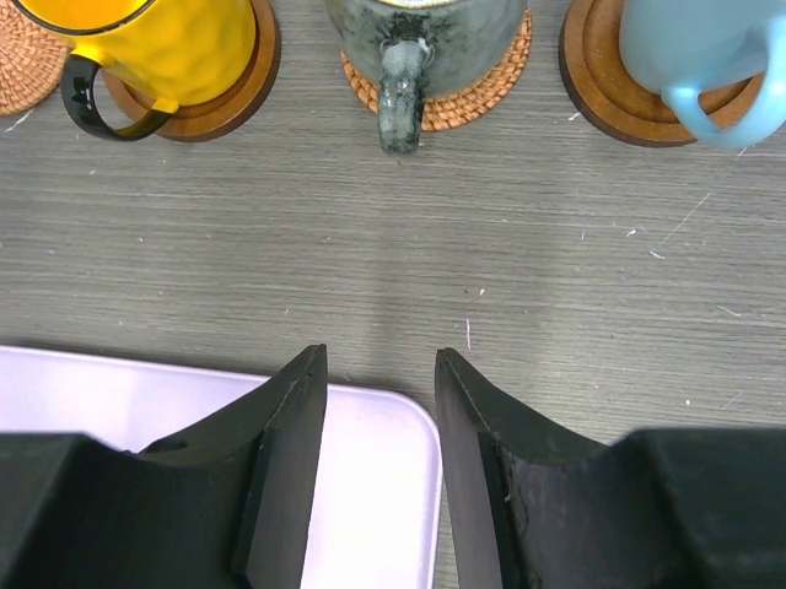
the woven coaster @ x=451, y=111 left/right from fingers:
38mm right
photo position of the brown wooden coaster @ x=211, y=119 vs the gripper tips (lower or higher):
higher
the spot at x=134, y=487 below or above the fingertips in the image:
below
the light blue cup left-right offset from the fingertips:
125mm right
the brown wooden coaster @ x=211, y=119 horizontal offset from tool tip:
99mm left
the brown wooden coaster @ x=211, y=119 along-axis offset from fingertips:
176mm
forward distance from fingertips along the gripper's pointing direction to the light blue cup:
125mm
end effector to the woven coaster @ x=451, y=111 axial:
170mm
